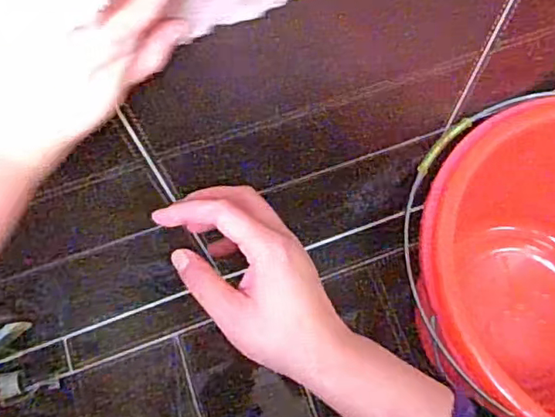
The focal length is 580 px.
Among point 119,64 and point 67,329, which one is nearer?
point 119,64

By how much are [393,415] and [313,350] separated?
6.1 centimetres

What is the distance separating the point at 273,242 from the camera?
0.360 m

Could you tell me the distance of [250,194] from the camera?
1.298 ft

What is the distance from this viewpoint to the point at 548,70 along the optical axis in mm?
645

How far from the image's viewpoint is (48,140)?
11.31 inches

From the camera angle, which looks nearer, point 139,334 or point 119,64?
point 119,64

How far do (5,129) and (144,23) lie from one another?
0.083m

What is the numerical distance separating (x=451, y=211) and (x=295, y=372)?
0.876 ft

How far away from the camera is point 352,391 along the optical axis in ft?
1.156

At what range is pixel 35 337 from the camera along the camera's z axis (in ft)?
2.759

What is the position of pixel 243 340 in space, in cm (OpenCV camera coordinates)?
(-1.9, 7.9, 35.8)

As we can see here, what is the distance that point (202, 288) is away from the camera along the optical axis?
36.9 cm

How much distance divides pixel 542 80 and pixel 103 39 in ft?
1.823

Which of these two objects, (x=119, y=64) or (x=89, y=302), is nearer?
(x=119, y=64)

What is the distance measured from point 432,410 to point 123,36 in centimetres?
27.4

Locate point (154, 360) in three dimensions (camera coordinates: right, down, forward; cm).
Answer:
(-17.2, 21.5, 85.7)

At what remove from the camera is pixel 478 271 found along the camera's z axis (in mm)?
839

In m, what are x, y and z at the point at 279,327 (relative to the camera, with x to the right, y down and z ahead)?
(0.003, 0.071, 0.354)

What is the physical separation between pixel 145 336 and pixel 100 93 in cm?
62.2

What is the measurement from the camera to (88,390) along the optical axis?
85.1cm
